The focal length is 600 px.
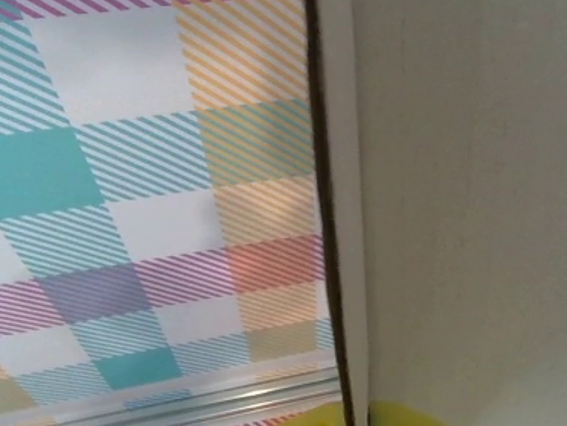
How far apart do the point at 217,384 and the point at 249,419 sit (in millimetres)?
71

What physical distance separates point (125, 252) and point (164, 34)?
9.49 inches

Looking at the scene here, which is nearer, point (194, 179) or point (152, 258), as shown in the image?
point (194, 179)

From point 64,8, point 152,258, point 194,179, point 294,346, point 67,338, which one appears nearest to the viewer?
point 64,8

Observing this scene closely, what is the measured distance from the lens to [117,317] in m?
0.657

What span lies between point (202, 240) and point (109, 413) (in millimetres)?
389

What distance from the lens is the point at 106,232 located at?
0.545 meters

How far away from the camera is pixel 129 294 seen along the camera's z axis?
62.7cm

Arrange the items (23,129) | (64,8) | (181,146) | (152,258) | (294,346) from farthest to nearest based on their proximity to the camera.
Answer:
(294,346), (152,258), (181,146), (23,129), (64,8)

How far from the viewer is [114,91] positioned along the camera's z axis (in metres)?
0.430

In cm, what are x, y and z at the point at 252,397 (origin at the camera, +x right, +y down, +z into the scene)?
(-4.2, 25.8, 84.2)

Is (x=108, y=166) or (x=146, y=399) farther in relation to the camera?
(x=146, y=399)

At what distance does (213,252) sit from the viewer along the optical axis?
0.593 m

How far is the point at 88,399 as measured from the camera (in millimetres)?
792

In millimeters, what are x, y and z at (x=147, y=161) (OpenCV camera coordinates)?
(-106, -41, 486)

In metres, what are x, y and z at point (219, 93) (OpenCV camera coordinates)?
(-0.046, -0.087, 0.443)

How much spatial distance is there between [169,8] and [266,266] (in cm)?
30.6

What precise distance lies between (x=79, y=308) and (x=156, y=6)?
35.7cm

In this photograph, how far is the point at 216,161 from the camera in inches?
19.53

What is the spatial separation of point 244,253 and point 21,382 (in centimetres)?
33.3

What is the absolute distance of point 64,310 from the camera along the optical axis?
0.627 metres

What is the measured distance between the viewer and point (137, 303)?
0.642 m

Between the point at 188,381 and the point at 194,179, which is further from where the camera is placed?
the point at 188,381
